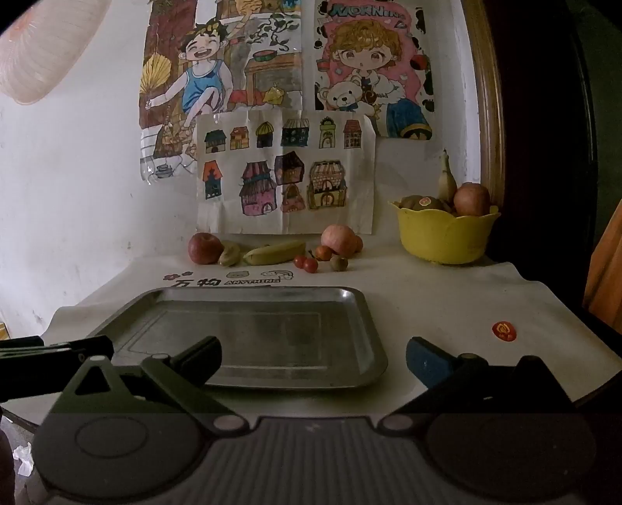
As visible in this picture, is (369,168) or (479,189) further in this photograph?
(369,168)

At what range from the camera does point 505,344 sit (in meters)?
0.249

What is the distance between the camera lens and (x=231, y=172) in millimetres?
559

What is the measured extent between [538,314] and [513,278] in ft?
0.393

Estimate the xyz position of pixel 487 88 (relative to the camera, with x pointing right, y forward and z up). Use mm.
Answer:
(341, 400, 357)

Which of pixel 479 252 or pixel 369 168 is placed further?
pixel 369 168

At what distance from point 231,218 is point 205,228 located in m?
0.058

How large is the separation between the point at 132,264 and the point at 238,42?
21.44 inches

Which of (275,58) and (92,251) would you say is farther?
(92,251)

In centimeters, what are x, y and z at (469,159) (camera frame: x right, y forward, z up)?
(35.2, 54.5, 25.1)

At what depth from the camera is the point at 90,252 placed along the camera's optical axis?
0.605 m

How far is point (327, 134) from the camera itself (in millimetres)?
539

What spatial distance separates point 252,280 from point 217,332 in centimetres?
15.7

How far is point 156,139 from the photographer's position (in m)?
0.523

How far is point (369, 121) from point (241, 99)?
0.270m

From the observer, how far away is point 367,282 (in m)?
0.429

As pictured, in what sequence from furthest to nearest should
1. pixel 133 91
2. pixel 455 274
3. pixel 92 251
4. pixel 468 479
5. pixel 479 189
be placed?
pixel 92 251, pixel 133 91, pixel 455 274, pixel 479 189, pixel 468 479

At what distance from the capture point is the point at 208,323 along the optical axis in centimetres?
32.2

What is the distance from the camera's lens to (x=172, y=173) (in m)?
0.554

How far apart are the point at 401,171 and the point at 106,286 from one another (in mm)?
642

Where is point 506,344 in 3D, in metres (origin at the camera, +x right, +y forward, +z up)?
(0.207, 0.249, -0.079)

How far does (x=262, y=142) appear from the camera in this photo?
0.536 metres

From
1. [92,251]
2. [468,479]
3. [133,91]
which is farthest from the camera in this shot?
[92,251]
